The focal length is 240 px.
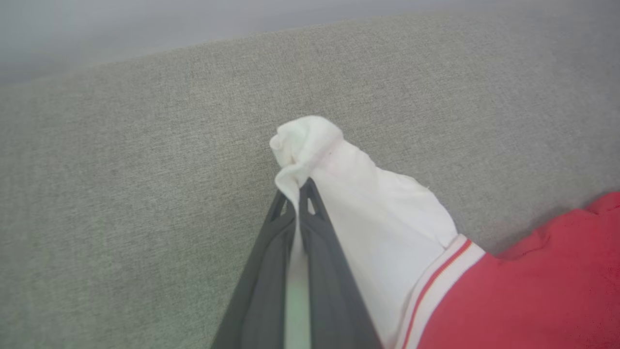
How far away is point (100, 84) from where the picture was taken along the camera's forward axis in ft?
0.601

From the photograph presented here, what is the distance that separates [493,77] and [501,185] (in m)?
0.107

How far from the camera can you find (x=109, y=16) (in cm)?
30.0

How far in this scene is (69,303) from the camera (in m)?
0.131

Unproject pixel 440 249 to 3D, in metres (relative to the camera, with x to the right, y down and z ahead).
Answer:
(0.084, 0.055, 0.151)

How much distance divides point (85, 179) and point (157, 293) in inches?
3.61

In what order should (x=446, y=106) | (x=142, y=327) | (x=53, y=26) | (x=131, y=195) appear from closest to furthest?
(x=142, y=327), (x=131, y=195), (x=446, y=106), (x=53, y=26)

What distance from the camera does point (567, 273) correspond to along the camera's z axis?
0.155 meters

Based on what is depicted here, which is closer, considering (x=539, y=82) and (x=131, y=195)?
(x=131, y=195)

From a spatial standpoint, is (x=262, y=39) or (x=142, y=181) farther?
(x=262, y=39)

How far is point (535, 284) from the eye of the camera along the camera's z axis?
0.150 metres

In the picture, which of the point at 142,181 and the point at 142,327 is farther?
the point at 142,181

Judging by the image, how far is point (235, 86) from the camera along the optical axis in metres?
0.190

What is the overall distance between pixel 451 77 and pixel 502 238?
140 mm

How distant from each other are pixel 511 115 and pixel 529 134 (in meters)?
0.022

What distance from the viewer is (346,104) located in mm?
191

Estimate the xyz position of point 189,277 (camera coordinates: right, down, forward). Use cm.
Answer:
(-7.3, 6.9, 14.2)

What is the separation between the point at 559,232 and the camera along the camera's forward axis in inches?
6.53

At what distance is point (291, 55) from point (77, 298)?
22.6cm

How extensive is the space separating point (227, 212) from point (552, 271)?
8.90 inches

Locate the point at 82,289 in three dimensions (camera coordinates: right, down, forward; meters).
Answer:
(-0.136, 0.075, 0.134)

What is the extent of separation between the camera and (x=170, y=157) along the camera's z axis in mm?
165

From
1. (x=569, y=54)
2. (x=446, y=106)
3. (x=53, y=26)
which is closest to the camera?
(x=446, y=106)
